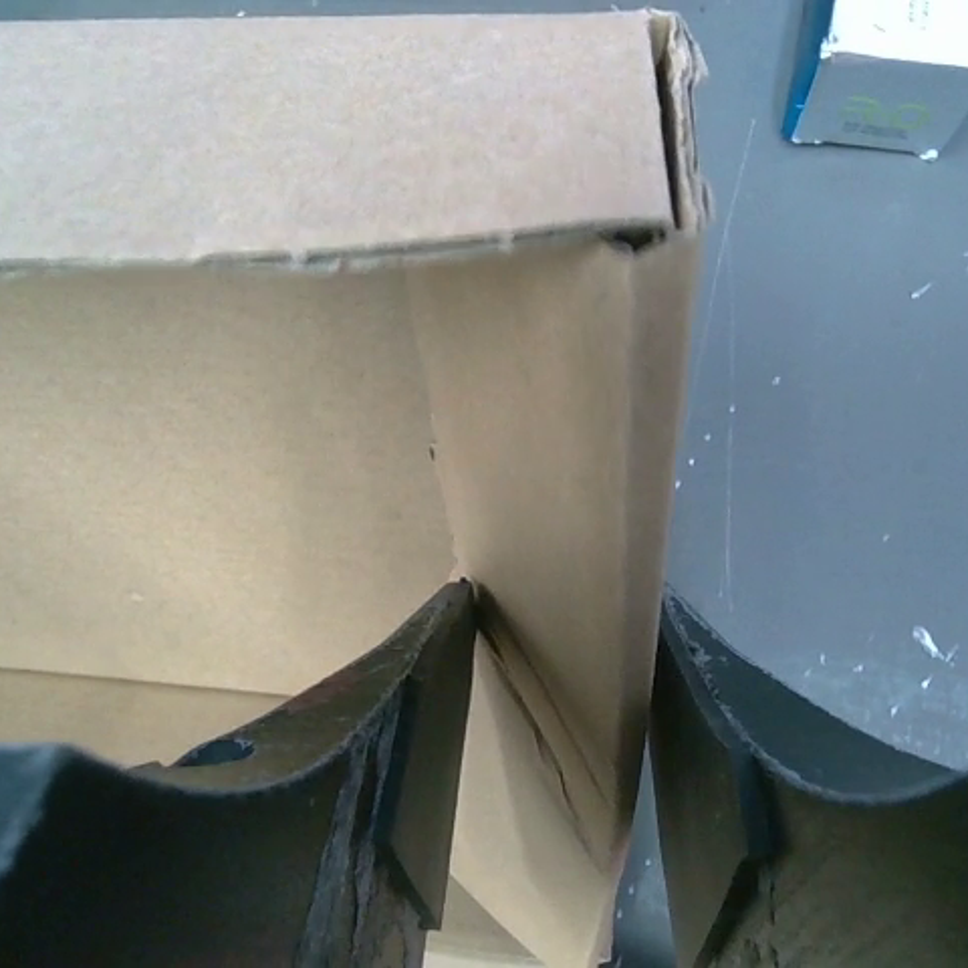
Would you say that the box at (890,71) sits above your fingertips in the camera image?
yes
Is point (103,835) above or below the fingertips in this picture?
below
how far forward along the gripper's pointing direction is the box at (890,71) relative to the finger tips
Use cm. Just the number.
15.1
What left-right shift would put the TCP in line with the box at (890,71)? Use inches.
3.6 to the right
